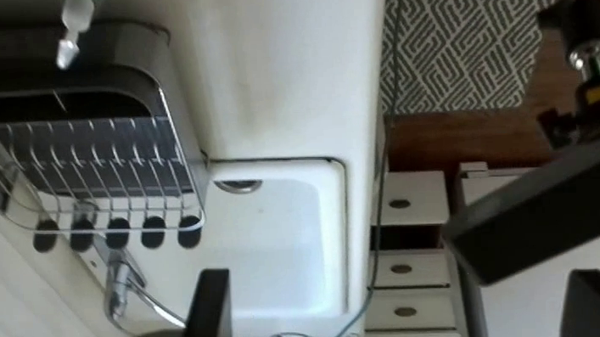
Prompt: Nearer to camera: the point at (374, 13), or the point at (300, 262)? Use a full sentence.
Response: Of the point at (374, 13) and the point at (300, 262), nearest the camera position is the point at (374, 13).

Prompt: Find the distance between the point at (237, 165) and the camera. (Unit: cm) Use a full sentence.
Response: Relative to the camera, the point at (237, 165) sits at a depth of 97.4 cm.

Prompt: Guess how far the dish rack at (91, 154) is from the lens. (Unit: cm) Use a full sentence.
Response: The depth at the dish rack at (91, 154) is 83.4 cm.

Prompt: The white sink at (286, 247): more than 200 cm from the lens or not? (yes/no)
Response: No

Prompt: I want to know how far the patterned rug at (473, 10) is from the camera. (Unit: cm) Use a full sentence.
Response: The camera sees the patterned rug at (473, 10) at a depth of 166.3 cm.

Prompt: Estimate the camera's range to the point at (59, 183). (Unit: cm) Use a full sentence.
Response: The picture puts the point at (59, 183) at a depth of 89.5 cm.

